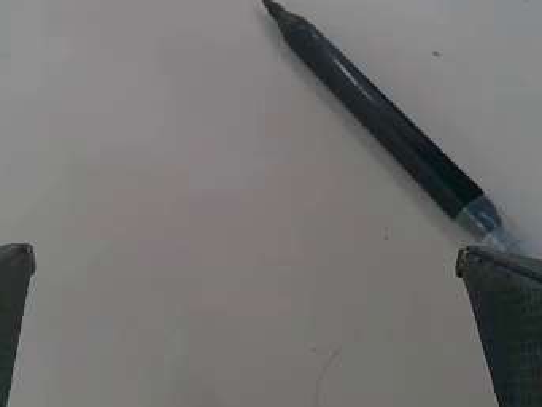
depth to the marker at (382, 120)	19.7 cm
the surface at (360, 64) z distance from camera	21.8 cm
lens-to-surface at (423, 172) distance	18.8 cm
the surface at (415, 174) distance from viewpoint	18.9 cm
